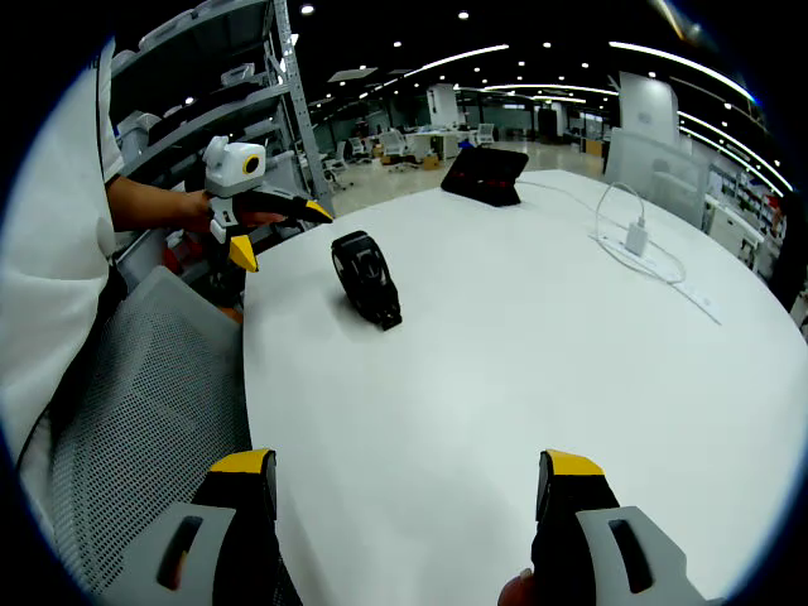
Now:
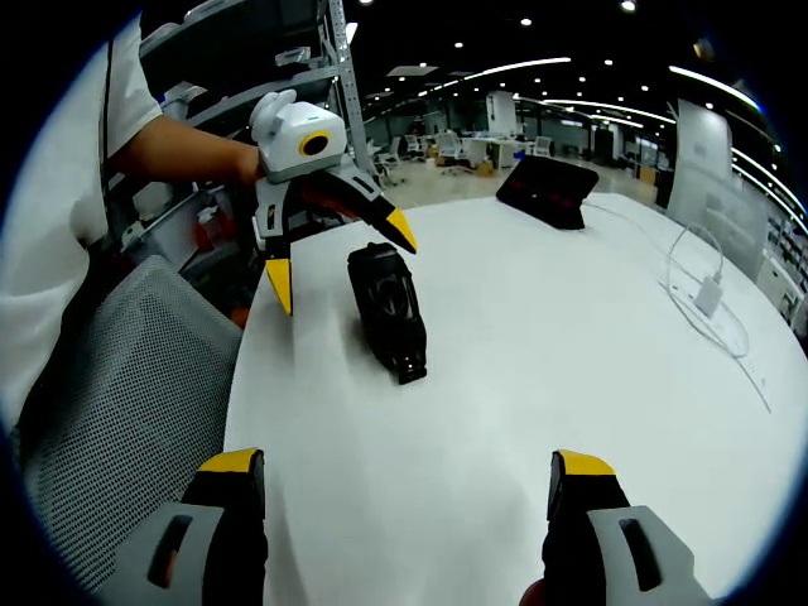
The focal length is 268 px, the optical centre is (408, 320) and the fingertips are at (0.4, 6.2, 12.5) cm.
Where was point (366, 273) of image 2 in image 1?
[348, 253]
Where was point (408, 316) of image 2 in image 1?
[382, 280]
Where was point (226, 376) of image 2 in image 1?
[234, 364]
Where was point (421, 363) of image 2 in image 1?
[396, 311]
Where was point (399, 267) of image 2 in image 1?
[372, 244]
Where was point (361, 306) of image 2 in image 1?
[344, 280]
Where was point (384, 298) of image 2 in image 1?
[365, 266]
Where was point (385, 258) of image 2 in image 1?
[360, 240]
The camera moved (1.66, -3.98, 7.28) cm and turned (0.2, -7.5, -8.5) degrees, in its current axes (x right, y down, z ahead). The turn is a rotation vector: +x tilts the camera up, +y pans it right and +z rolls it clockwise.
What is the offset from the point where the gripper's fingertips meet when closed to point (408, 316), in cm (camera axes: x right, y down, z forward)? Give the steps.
Same point in image 1: (382, 280)
Lens distortion: small
With the camera's turn undone = (382, 280) rotated by (-0.2, 7.5, 8.5) degrees = (423, 280)
Shift in y = 280 − 316 = -36 px
Pixels from centre = 280 − 320 = -40 px
Depth = (focal length × move down − pixels from centre × move ahead) / shift = (268 × (-3.98) − (-40) × 7.28) / (-36) = (-1066.64 − (-291.2)) / (-36) = -775.44 / (-36) = 21.5 cm
Right of the camera = (x − centre x) × depth / focal length = (408 − 408) × 21.5 / 268 = 0.0 cm
Down from the camera = (y − centre y) × depth / focal length = (316 − 320) × 21.5 / 268 = -0.3 cm
From the fingertips = (right, down, depth) − fingertips = (0.0, -0.3, 21.5) − (0.4, 6.2, 12.5) = (-0.4, -6.5, 9.0) cm
Is that point where the fingertips would close? no
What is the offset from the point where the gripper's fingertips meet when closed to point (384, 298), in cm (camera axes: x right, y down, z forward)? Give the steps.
Same point in image 1: (365, 266)
Lens distortion: small
With the camera's turn undone = (365, 266) rotated by (-0.2, 7.5, 8.5) degrees = (409, 264)
Shift in y = 264 − 298 = -34 px
Pixels from centre = 264 − 320 = -56 px
Depth = (focal length × move down − pixels from centre × move ahead) / shift = (268 × (-3.98) − (-56) × 7.28) / (-34) = (-1066.64 − (-407.68)) / (-34) = -658.96 / (-34) = 19.4 cm
Right of the camera = (x − centre x) × depth / focal length = (384 − 408) × 19.4 / 268 = -1.7 cm
Down from the camera = (y − centre y) × depth / focal length = (298 − 320) × 19.4 / 268 = -1.6 cm
From the fingertips = (right, down, depth) − fingertips = (-1.7, -1.6, 19.4) − (0.4, 6.2, 12.5) = (-2.1, -7.8, 6.9) cm
Is that point where the fingertips would close? no
